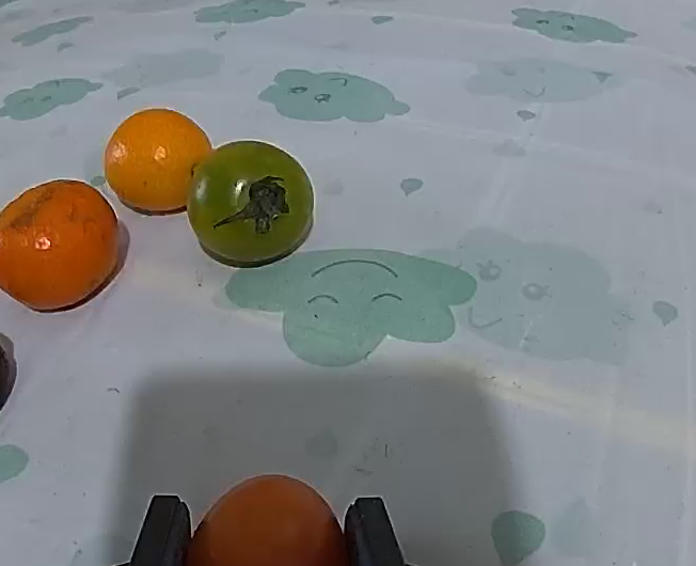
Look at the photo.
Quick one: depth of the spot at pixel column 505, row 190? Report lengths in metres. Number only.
0.211

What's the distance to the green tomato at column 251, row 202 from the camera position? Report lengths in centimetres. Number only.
17.7

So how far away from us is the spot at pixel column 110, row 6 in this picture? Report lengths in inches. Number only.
16.9

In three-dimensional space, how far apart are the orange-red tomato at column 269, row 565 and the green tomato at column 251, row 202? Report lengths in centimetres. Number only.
10.4

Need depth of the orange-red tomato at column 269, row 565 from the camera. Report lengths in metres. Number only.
0.099

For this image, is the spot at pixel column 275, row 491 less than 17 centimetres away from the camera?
yes

